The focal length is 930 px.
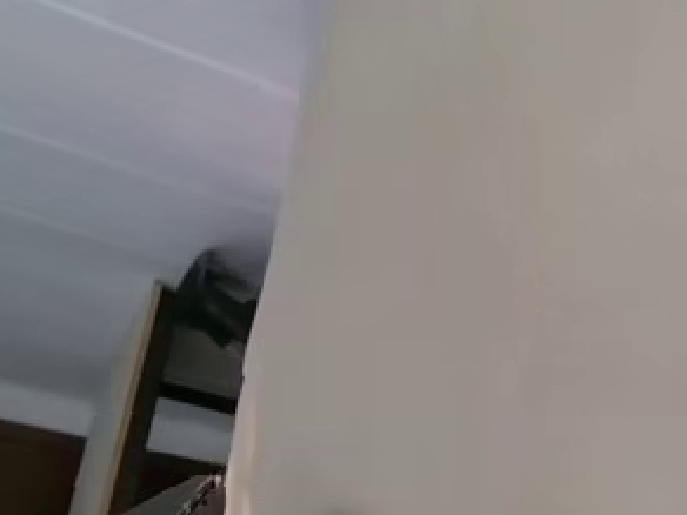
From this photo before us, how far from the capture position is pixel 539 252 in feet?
1.199

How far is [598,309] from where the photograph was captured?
309 millimetres

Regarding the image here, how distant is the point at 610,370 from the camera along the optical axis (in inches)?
11.43

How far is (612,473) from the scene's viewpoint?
0.271 m

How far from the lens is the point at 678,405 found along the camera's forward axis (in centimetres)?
25.2

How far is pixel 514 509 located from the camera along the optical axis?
0.320m

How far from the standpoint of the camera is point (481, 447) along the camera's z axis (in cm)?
35.9

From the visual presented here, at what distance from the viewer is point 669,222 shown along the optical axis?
28.7 centimetres

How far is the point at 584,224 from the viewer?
0.337 m
